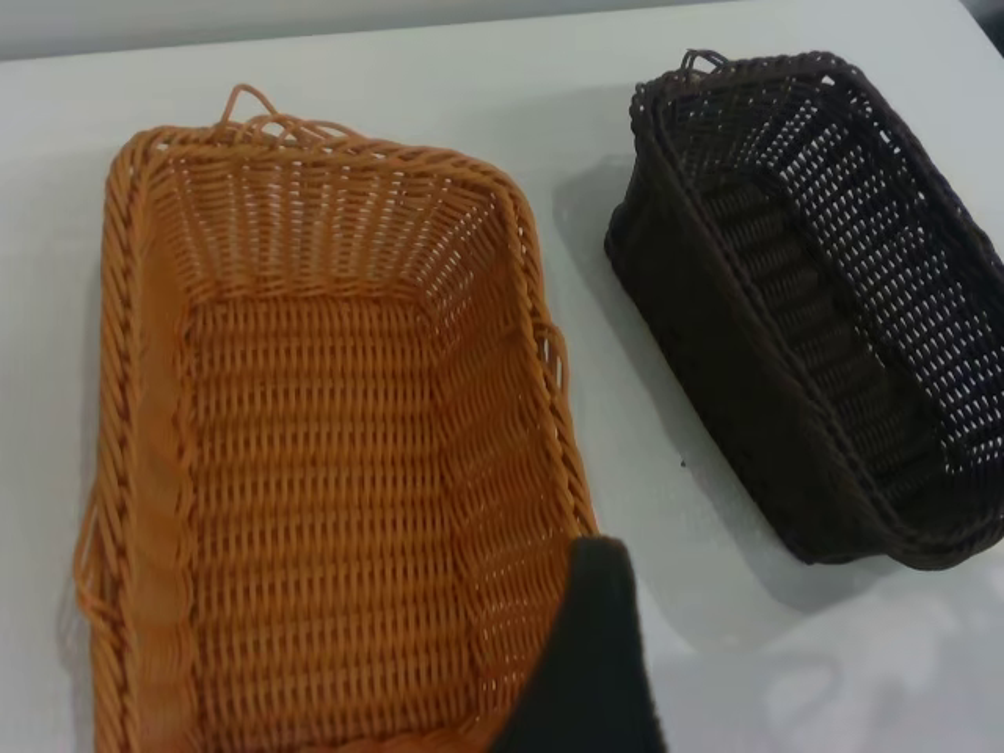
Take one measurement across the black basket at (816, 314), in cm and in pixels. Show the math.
Actual size: about 19.7 cm
Edge pixels: (685, 391), (972, 219)
Apparent size = sqrt((972 - 685)^2 + (391 - 219)^2) = 335 px
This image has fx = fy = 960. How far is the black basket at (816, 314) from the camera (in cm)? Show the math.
Depth = focal length * actual size / apparent size = 960 * 19.7 / 335 = 56.5 cm
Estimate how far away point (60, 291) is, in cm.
48.2
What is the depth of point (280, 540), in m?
0.443
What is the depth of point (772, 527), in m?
0.537
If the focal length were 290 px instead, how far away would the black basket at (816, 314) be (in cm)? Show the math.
Depth = focal length * actual size / apparent size = 290 * 19.7 / 335 = 17.1 cm
